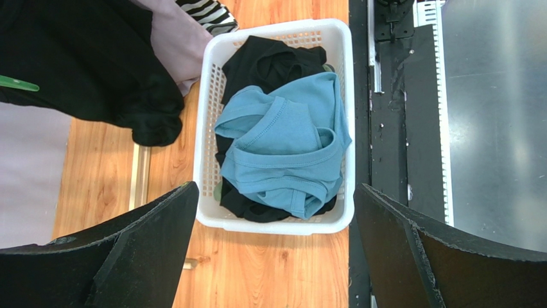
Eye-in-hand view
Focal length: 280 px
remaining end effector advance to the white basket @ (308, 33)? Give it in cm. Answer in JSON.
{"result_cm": 38.8}
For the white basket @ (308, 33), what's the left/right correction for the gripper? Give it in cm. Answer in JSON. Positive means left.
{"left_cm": -5.0}
